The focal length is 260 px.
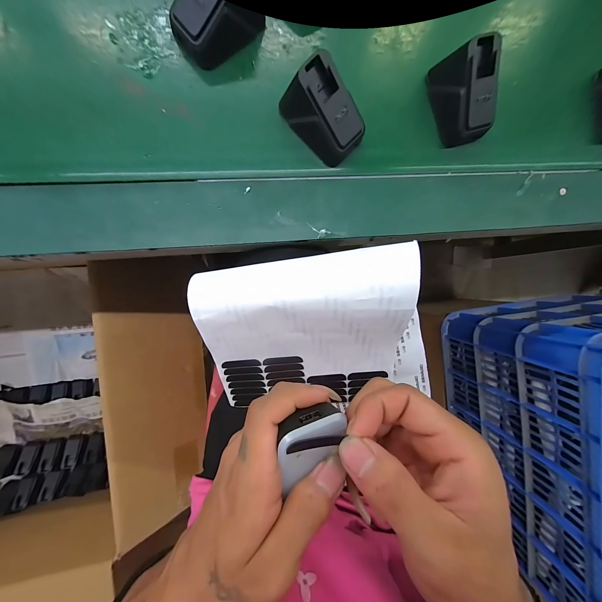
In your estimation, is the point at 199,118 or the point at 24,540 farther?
the point at 24,540

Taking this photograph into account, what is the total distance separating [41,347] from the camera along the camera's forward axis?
59.8 centimetres

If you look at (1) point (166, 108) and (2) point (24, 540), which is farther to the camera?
(2) point (24, 540)

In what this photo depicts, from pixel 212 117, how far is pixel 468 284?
3.577ft

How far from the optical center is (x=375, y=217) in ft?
0.78

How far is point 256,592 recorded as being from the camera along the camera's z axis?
125 millimetres

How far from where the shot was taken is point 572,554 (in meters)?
0.38

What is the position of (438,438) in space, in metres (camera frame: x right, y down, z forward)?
(0.071, 0.071, 0.133)

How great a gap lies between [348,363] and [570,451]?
15.66 inches

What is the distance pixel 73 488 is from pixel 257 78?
904 mm

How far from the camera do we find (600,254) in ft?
3.38

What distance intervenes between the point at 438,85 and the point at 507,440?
0.57m

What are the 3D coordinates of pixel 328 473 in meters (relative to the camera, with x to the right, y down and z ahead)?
(0.016, 0.097, 0.144)

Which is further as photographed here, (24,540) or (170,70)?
(24,540)

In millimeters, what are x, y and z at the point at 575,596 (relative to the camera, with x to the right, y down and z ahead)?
(412, 443, 384)

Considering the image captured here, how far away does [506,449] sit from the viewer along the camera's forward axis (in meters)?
0.47

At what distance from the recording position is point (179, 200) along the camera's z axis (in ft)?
0.67

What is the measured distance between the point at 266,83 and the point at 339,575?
45.3 cm

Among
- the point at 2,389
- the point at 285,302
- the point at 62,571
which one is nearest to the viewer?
the point at 285,302

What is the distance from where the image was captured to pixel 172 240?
209 mm

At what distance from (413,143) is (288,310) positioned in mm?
203

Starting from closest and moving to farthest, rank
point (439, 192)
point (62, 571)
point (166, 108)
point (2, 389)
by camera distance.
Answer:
point (166, 108) → point (439, 192) → point (62, 571) → point (2, 389)

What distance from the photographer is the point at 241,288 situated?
193 mm
